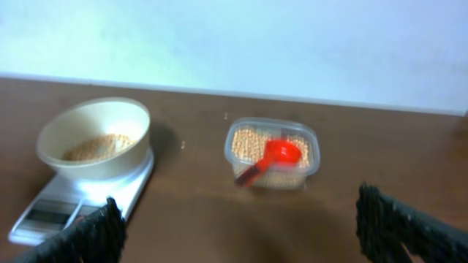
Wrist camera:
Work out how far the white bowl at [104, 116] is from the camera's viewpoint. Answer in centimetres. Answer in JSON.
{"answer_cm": 44.8}
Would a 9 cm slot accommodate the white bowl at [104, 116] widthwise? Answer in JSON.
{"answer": false}
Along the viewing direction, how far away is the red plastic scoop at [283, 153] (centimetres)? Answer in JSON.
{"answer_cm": 41.2}
